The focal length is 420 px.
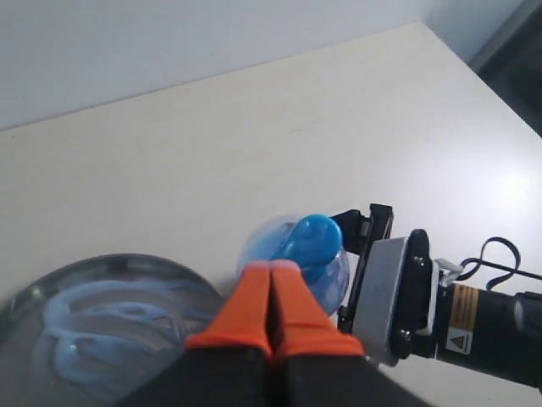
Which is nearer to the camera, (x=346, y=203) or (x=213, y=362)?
(x=213, y=362)

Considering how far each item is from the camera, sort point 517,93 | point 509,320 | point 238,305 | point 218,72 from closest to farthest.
point 238,305, point 509,320, point 218,72, point 517,93

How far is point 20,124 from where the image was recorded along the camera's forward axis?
1.622 feet

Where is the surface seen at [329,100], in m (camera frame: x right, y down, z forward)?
(0.099, -0.137, 0.681)

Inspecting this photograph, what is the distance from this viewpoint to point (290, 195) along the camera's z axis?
21.94 inches

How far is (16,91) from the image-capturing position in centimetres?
45.7

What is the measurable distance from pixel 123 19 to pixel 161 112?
13.2 centimetres

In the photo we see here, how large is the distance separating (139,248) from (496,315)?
34.3 cm

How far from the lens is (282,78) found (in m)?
0.675

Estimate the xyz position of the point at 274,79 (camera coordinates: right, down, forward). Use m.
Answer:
(0.009, -0.168, 0.668)

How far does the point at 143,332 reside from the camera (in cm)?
41.4

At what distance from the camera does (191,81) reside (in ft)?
2.005

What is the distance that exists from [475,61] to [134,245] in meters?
1.361

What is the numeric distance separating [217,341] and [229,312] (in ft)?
0.037

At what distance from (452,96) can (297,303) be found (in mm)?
802

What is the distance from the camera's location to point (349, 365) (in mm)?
72

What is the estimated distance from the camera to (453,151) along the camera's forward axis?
2.333 ft

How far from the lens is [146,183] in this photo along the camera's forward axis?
50.1 centimetres

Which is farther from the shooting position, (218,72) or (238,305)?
(218,72)

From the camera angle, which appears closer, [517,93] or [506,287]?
[506,287]

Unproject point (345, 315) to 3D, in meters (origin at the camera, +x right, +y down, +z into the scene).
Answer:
(0.055, 0.093, 0.298)

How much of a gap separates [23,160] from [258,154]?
28.2 cm

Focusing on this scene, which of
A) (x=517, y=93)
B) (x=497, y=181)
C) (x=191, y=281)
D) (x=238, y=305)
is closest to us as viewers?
(x=238, y=305)
